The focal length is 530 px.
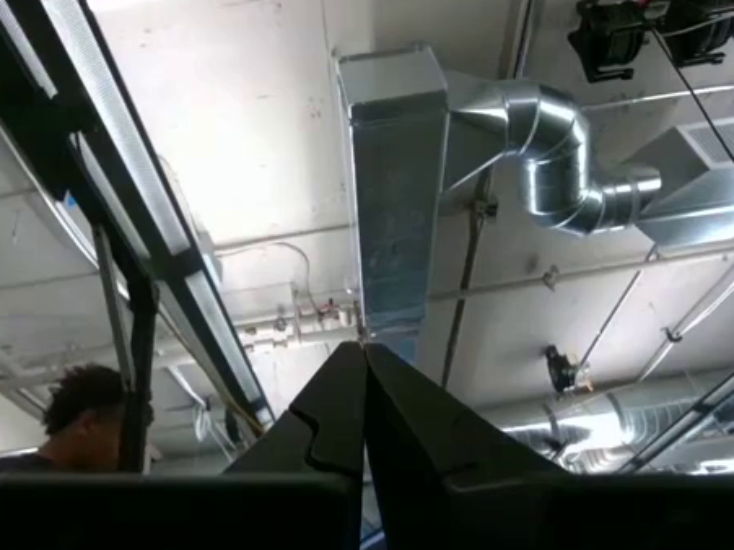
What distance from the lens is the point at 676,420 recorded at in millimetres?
4697

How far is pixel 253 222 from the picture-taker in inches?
110.16

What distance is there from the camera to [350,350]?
0.329 ft

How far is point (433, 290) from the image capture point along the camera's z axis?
11.793ft

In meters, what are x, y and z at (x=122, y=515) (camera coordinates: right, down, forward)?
(-0.016, 0.016, 0.033)

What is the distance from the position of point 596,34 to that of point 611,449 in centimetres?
419.0

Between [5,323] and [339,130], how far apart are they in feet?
8.116

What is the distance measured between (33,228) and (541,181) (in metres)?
2.507

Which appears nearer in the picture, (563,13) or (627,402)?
(563,13)

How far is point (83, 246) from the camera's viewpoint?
2751 millimetres

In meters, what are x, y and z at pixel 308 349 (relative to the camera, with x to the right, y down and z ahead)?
(-0.415, 0.512, 3.645)

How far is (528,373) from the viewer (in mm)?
4673

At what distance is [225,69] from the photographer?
2087 millimetres

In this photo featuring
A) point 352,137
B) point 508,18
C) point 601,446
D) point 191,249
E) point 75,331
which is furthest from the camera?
point 601,446

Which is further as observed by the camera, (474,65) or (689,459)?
(689,459)

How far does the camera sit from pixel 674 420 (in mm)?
4772

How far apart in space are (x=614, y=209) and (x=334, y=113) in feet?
4.357

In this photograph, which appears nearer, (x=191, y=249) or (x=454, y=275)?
(x=191, y=249)

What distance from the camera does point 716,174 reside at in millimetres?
2379

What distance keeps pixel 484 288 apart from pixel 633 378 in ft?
7.408

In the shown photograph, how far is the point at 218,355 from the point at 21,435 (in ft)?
10.240

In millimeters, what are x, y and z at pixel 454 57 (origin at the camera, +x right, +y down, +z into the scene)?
(357, -900, 2214)

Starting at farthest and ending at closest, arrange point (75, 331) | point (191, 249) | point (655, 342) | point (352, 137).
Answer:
point (655, 342)
point (75, 331)
point (352, 137)
point (191, 249)
